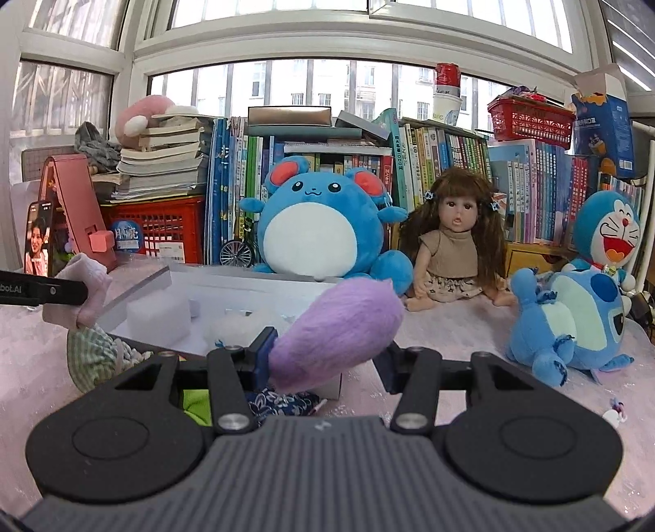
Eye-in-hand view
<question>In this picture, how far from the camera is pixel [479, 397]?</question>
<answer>0.063 m</answer>
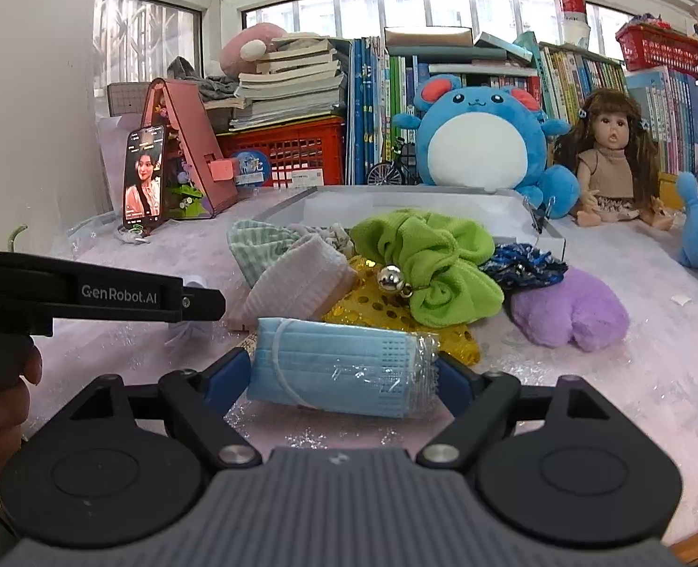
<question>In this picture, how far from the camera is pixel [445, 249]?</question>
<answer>0.171 m</answer>
